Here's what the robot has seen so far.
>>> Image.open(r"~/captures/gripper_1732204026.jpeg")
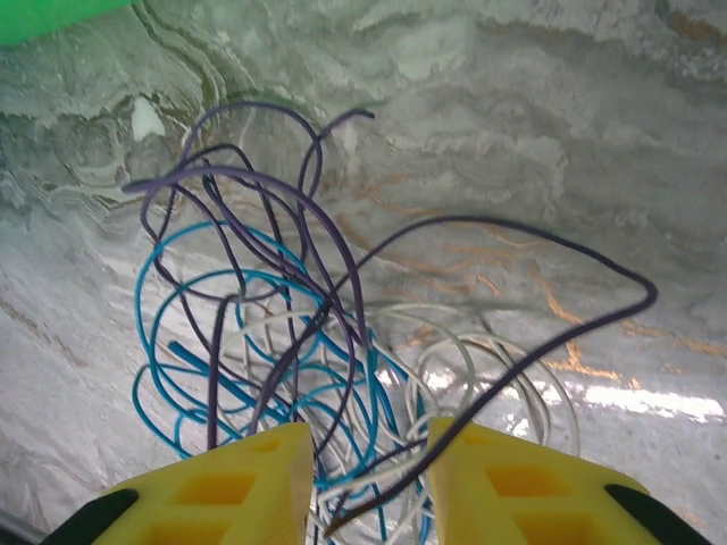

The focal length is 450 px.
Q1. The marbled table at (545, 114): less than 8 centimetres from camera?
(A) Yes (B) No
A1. (B) No

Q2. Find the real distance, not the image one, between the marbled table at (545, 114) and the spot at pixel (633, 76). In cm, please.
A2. 2.1 centimetres.

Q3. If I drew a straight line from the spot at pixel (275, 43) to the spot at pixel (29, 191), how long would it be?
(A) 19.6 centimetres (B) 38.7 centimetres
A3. (A) 19.6 centimetres

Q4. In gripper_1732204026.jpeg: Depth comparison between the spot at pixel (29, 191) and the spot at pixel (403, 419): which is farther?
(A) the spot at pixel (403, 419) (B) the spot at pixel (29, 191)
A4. (B) the spot at pixel (29, 191)

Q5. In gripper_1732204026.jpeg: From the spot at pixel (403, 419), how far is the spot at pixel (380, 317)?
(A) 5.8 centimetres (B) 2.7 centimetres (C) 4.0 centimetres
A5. (C) 4.0 centimetres

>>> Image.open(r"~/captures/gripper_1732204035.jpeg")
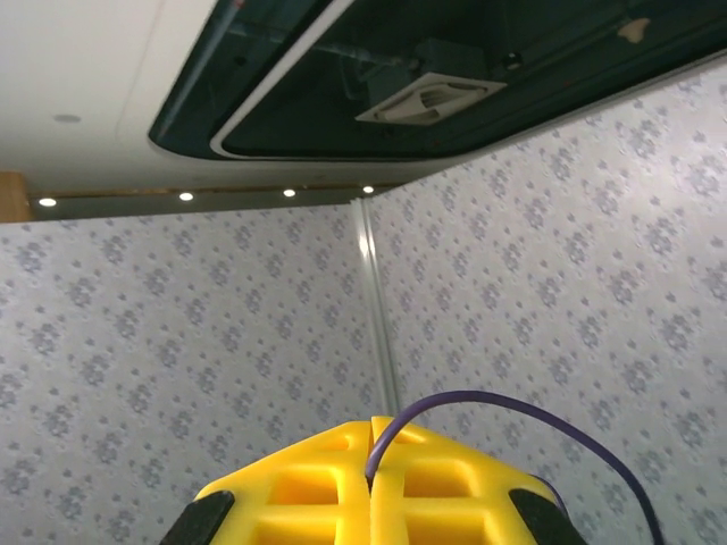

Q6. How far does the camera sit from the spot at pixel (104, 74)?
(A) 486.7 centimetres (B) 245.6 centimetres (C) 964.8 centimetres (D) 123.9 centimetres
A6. (B) 245.6 centimetres

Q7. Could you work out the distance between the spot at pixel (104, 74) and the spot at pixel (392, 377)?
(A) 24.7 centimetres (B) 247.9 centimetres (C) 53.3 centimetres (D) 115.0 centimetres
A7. (B) 247.9 centimetres

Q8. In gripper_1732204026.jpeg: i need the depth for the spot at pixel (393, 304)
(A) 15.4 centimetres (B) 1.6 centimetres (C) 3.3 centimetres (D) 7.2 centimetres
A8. (A) 15.4 centimetres

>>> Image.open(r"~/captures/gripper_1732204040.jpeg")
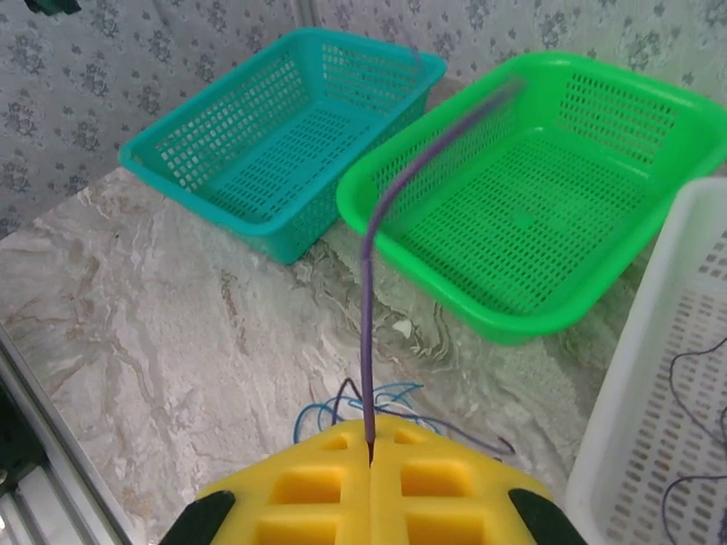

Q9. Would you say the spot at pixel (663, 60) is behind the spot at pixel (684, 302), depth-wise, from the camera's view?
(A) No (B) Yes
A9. (B) Yes

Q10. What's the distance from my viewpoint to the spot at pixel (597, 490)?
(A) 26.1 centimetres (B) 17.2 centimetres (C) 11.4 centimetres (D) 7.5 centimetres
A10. (A) 26.1 centimetres

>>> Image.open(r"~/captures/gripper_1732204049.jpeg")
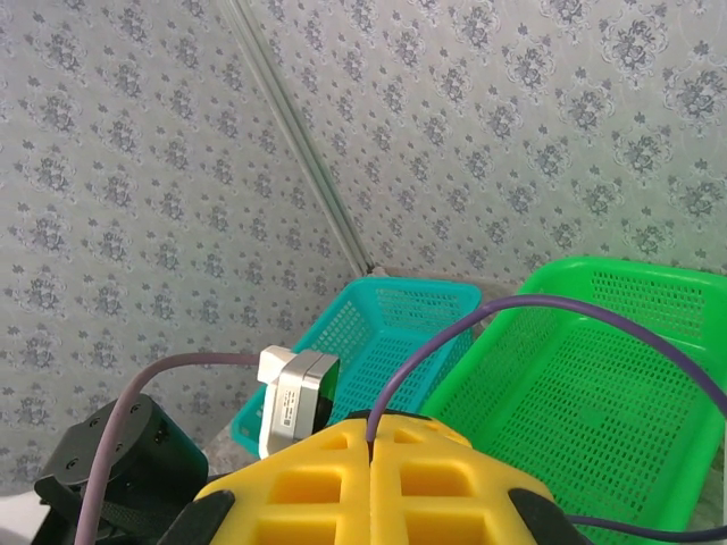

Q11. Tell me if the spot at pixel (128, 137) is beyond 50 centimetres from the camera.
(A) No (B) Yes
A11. (B) Yes

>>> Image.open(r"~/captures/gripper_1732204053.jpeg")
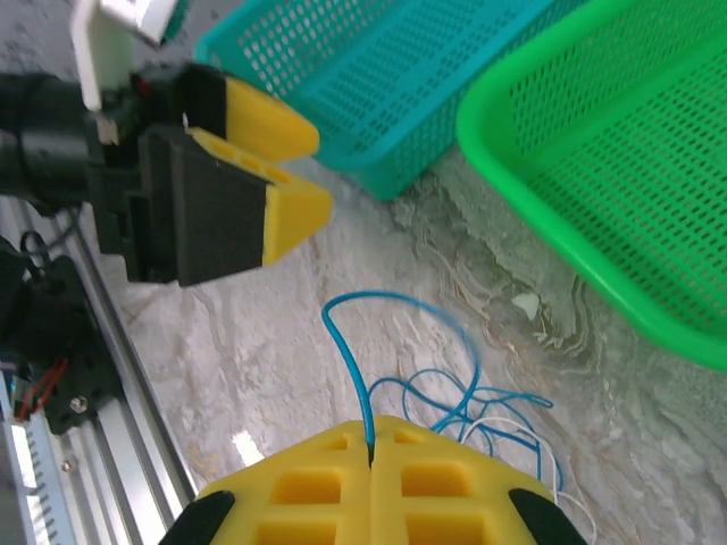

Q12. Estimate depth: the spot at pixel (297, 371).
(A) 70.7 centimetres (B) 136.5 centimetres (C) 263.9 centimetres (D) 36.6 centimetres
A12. (D) 36.6 centimetres

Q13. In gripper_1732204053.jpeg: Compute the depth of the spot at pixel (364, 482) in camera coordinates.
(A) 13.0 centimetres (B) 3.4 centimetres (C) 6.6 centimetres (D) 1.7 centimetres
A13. (C) 6.6 centimetres

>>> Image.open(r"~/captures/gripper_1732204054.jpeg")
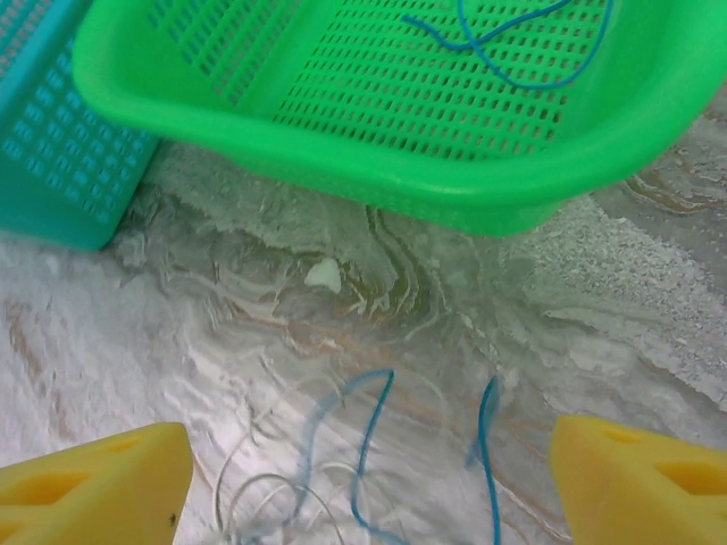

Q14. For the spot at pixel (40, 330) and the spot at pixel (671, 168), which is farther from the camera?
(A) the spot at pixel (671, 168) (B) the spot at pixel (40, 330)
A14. (B) the spot at pixel (40, 330)

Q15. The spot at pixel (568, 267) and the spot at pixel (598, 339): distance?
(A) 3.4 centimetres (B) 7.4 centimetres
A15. (A) 3.4 centimetres

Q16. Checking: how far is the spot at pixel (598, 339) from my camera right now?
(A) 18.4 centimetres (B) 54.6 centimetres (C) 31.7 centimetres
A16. (A) 18.4 centimetres

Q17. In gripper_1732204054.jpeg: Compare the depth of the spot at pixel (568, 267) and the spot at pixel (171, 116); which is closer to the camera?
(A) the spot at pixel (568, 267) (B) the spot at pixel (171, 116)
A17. (B) the spot at pixel (171, 116)

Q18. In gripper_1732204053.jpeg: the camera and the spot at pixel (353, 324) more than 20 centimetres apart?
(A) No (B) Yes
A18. (B) Yes

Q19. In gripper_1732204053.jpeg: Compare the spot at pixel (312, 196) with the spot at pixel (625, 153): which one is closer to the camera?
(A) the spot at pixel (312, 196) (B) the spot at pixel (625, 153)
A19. (A) the spot at pixel (312, 196)

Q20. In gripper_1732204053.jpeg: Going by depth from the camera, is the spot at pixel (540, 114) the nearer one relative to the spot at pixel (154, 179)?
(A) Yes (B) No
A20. (B) No

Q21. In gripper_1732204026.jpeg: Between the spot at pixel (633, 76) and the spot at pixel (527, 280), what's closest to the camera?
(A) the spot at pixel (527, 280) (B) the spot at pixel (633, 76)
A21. (B) the spot at pixel (633, 76)

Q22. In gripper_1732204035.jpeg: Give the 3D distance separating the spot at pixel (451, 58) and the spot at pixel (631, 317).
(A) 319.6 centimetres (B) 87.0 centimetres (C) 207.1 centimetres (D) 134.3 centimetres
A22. (A) 319.6 centimetres

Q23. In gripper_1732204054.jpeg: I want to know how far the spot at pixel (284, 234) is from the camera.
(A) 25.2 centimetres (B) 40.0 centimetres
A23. (A) 25.2 centimetres

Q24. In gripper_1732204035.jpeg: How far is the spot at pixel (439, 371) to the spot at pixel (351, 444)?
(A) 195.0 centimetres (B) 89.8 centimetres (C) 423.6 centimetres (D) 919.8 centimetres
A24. (B) 89.8 centimetres

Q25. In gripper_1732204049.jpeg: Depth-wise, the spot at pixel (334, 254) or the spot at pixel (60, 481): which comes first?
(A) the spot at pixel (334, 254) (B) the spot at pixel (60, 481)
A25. (B) the spot at pixel (60, 481)

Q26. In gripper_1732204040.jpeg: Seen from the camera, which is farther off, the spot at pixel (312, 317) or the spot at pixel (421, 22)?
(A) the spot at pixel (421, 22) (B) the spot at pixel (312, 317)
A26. (A) the spot at pixel (421, 22)

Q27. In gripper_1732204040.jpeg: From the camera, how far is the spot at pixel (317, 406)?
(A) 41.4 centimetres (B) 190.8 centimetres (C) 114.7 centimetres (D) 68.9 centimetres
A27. (A) 41.4 centimetres

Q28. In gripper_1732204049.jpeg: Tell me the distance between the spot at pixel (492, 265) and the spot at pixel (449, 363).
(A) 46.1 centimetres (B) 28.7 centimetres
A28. (B) 28.7 centimetres

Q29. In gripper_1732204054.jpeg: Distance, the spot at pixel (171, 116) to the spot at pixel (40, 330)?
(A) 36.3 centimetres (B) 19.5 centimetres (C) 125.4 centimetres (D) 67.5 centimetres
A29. (B) 19.5 centimetres

